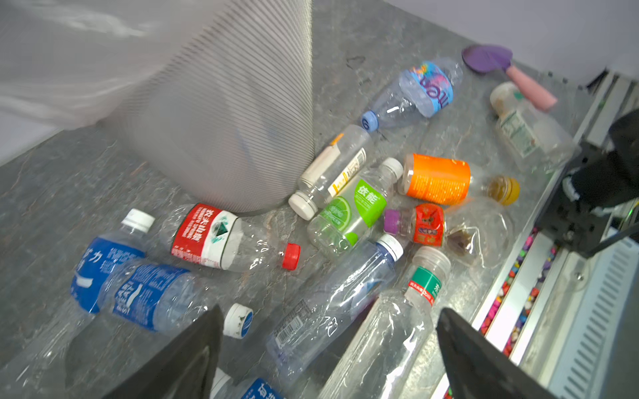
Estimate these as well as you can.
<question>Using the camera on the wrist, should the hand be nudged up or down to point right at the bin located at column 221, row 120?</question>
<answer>Up.</answer>
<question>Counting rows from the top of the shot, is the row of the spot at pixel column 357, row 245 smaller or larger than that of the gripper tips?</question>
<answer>Smaller.</answer>
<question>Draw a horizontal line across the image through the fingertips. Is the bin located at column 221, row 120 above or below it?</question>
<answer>Above.</answer>
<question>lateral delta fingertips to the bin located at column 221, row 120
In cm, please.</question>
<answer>7.9 cm left.</answer>
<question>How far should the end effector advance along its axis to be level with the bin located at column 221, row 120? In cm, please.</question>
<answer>About 12.6 cm.</answer>
